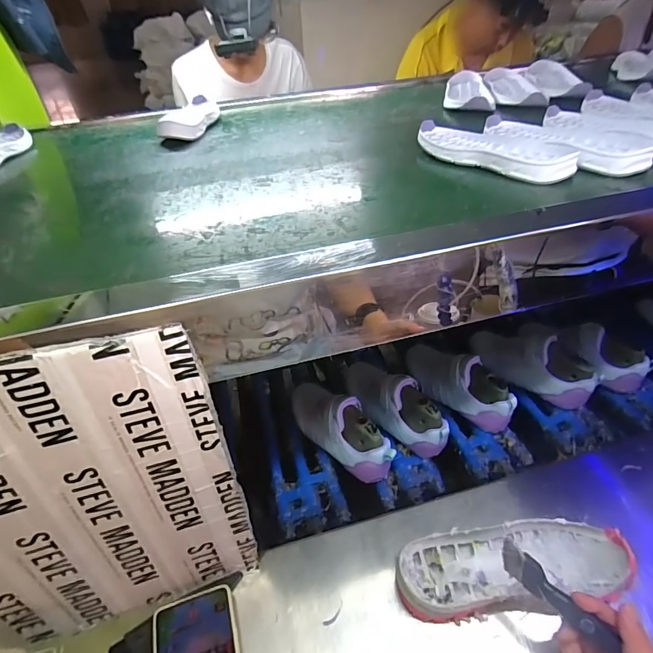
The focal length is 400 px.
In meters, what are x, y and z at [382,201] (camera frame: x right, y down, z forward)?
(0.059, -0.134, 0.430)

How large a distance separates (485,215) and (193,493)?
379 mm

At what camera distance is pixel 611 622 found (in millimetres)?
347

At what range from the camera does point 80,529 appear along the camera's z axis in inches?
14.48

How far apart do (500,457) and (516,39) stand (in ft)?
4.663

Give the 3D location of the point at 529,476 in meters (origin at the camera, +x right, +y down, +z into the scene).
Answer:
(0.270, 0.199, 0.535)

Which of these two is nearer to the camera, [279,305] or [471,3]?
[279,305]

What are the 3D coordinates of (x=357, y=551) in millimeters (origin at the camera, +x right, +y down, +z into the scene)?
(37, 268, 480)

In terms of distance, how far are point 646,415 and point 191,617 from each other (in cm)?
71.3

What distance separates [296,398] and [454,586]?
34.0 centimetres

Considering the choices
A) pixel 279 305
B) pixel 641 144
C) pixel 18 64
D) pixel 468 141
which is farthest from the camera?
pixel 18 64

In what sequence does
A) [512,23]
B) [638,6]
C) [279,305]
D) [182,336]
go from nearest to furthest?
[182,336], [279,305], [512,23], [638,6]

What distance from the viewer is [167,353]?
0.303 m

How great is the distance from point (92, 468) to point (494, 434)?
1.788ft

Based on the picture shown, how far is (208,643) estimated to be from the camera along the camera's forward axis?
402 mm

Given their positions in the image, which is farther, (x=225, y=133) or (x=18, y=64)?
(x=18, y=64)

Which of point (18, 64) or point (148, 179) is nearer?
point (148, 179)

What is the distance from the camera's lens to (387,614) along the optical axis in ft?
1.406

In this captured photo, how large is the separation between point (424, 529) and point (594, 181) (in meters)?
0.448

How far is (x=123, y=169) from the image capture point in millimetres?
570

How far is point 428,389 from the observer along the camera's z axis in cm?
68.5

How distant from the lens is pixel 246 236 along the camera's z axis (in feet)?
1.262

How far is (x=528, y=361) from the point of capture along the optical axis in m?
0.653
